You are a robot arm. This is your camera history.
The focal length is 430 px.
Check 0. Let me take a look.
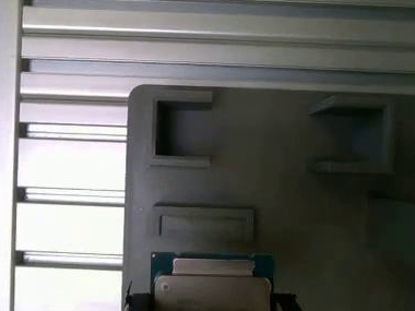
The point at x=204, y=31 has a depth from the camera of 0.266 m.
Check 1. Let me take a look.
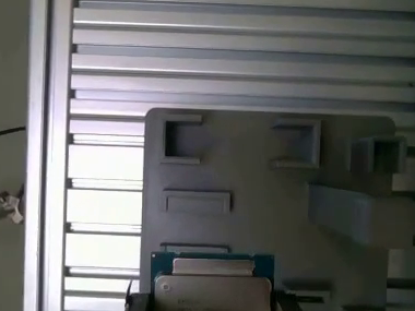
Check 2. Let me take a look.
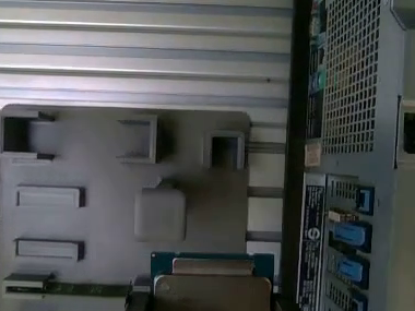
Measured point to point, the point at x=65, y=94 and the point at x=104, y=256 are 0.148 m apart.
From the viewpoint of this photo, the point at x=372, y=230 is 0.235 m away.
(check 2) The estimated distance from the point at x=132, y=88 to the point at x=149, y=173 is 0.076 m.
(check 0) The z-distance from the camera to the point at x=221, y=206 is 0.257 m.
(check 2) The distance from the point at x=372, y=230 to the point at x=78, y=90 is 0.267 m.
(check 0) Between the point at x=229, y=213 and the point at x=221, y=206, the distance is 0.012 m.
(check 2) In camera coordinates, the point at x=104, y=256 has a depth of 0.370 m.
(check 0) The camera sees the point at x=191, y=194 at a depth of 0.256 m.
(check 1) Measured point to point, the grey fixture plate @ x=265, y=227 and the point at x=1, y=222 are 1.021 m apart.
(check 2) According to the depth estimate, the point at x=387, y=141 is 0.226 m from the camera.
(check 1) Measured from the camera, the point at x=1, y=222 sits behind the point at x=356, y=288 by 0.788 m.
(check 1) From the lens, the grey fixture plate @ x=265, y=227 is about 0.379 m away.
